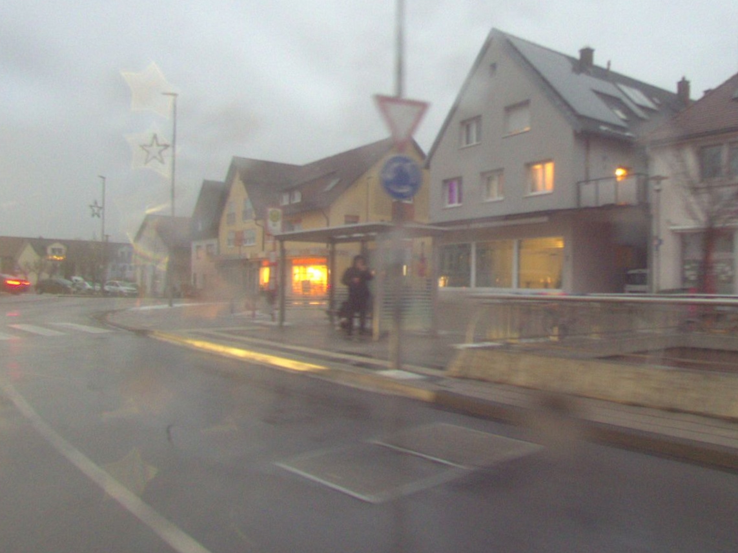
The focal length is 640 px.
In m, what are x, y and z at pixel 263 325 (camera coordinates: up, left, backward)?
(-1.26, 2.73, -17.60)

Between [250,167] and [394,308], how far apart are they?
49257 millimetres

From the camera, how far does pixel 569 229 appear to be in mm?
25275

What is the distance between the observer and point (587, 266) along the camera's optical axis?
25.6 metres

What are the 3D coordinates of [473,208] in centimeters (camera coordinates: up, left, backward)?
(320, -505, -3045)

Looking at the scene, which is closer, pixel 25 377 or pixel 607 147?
pixel 25 377

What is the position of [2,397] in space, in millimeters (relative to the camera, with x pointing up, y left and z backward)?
(-1448, 4489, -8617)

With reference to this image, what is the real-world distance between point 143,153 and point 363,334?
53.7 ft

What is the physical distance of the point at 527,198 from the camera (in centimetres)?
2727

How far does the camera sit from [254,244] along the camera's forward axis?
56.9m

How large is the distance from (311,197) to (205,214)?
1005 inches

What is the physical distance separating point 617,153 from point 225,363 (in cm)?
2084

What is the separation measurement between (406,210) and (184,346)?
3591cm

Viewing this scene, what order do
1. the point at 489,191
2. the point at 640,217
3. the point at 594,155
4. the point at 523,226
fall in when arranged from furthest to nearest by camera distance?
the point at 489,191
the point at 523,226
the point at 594,155
the point at 640,217

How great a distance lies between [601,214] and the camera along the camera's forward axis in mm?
23744

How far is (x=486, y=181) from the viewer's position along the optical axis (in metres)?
30.2

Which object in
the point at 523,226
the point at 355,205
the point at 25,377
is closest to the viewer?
the point at 25,377

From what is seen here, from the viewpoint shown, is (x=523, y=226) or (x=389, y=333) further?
(x=523, y=226)

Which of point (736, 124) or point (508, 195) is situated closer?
point (736, 124)

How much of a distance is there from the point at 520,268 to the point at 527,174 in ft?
13.3

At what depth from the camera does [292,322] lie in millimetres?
18055

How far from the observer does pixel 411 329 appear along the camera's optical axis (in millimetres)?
13453

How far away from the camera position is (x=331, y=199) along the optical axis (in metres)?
46.0
